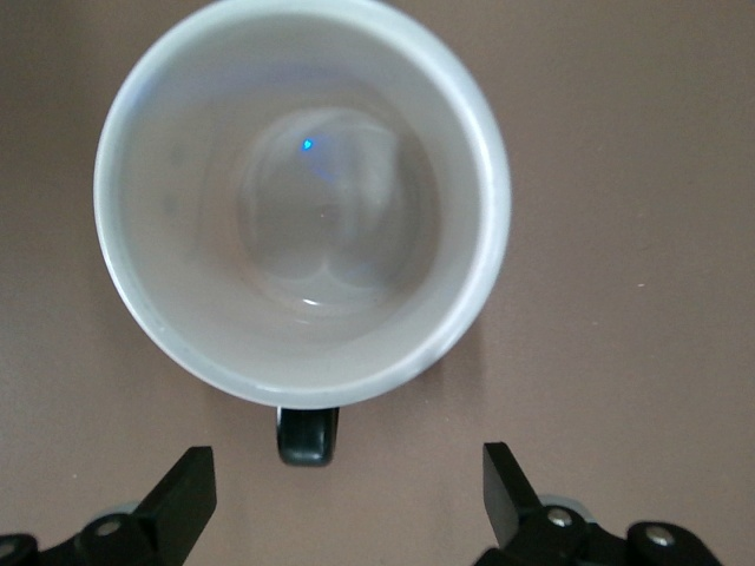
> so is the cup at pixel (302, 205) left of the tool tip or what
yes
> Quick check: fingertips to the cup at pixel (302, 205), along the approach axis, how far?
Around 0.034 m forward.
